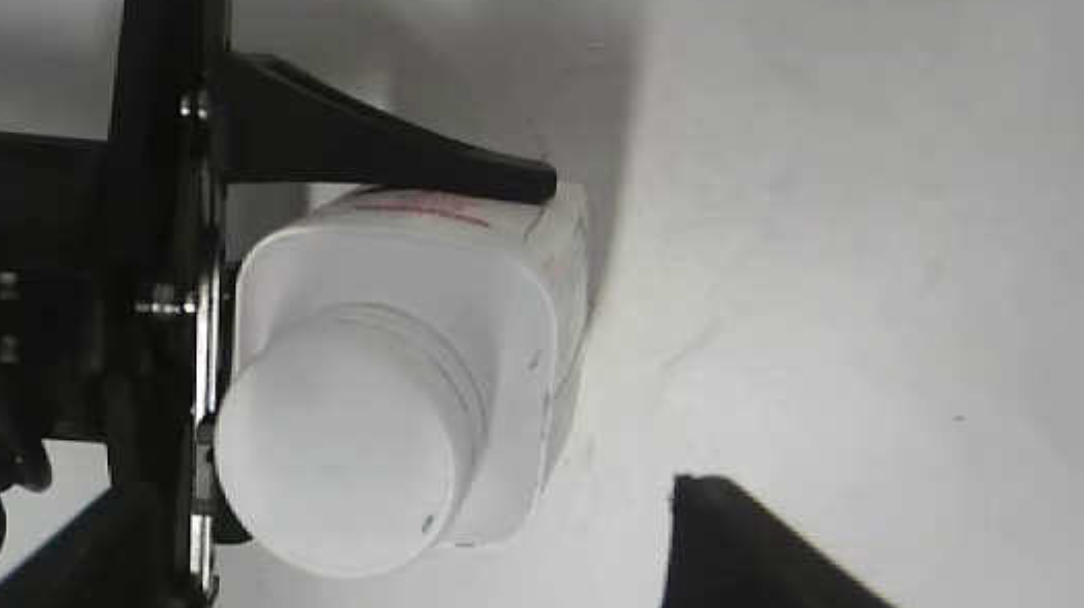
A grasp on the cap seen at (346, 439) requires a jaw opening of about 44 mm.
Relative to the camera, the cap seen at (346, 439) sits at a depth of 156 mm.
